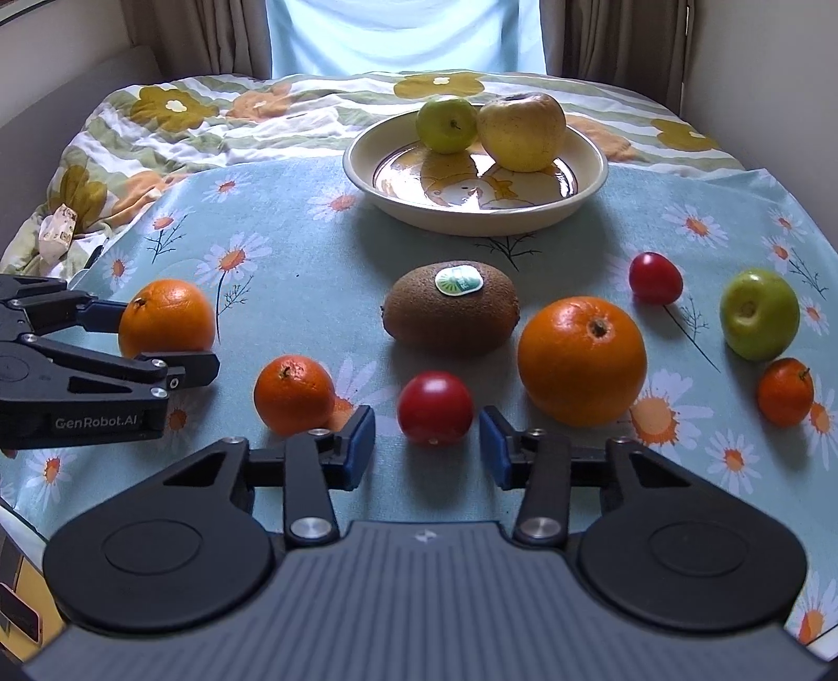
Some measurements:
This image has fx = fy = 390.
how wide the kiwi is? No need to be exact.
0.05 m

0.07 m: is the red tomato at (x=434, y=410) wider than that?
no

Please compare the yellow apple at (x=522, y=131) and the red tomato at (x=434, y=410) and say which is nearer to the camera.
the red tomato

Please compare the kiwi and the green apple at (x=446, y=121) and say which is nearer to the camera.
the kiwi

